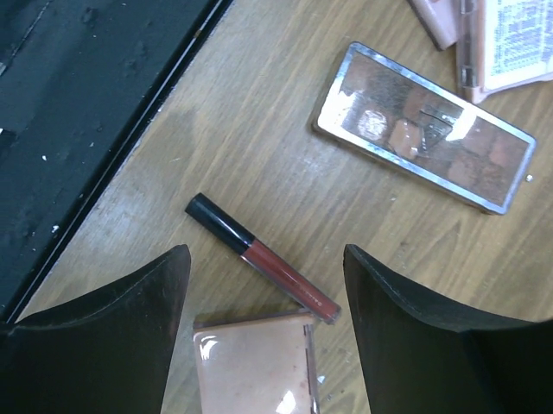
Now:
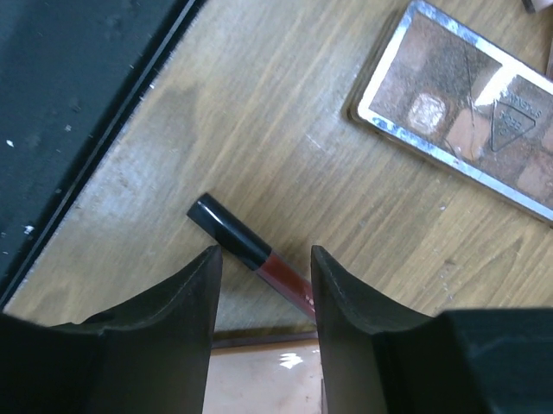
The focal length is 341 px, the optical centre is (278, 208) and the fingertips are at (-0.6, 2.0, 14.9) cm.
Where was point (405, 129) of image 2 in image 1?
[357, 136]
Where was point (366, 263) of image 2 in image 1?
[336, 247]
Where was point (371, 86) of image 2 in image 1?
[327, 105]
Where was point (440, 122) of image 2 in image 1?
[383, 130]
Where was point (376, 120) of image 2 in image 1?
[333, 130]
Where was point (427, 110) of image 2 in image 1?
[372, 122]
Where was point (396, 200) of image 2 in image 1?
[355, 194]
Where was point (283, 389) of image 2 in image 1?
[273, 359]
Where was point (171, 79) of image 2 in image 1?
[174, 105]
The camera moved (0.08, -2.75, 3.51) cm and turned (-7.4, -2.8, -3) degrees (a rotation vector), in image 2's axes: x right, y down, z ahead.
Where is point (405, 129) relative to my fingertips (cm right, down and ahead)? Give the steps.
Same point in image 1: (357, 136)
Lens distortion: small
With the camera's turn undone = (357, 136) rotated by (7.4, 2.8, 3) degrees = (383, 92)
Disparity in y = 92 − 129 = -37 px
Pixels from centre = 92 − 208 = -116 px
Depth = (focal length × move down − pixels from centre × move ahead) ÷ disparity = (341 × (-2.75) − (-116) × 3.51) ÷ (-37) = (-937.75 − (-407.16)) ÷ (-37) = -530.59 ÷ (-37) = 14.3 cm
Right of the camera = (x − centre x) × depth ÷ focal length = (405 − 278) × 14.3 ÷ 341 = 5.3 cm
Down from the camera = (y − centre y) × depth ÷ focal length = (129 − 208) × 14.3 ÷ 341 = -3.3 cm
From the fingertips = (right, down, depth) − fingertips = (5.3, -3.3, 14.3) − (-0.6, 2.0, 14.9) = (5.9, -5.3, -0.6) cm
Between the fingers? no
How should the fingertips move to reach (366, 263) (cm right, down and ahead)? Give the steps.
Same point in image 1: (336, 247)
Lens distortion: small
With the camera's turn undone = (336, 247) rotated by (7.4, 2.8, 3) degrees = (352, 206)
Disparity in y = 206 − 263 = -57 px
Pixels from centre = 206 − 208 = -2 px
Depth = (focal length × move down − pixels from centre × move ahead) ÷ disparity = (341 × (-2.75) − (-2) × 3.51) ÷ (-57) = (-937.75 − (-7.02)) ÷ (-57) = -930.73 ÷ (-57) = 16.3 cm
Right of the camera = (x − centre x) × depth ÷ focal length = (366 − 278) × 16.3 ÷ 341 = 4.2 cm
Down from the camera = (y − centre y) × depth ÷ focal length = (263 − 208) × 16.3 ÷ 341 = 2.6 cm
From the fingertips = (right, down, depth) − fingertips = (4.2, 2.6, 16.3) − (-0.6, 2.0, 14.9) = (4.8, 0.6, 1.4) cm
Between the fingers? maybe
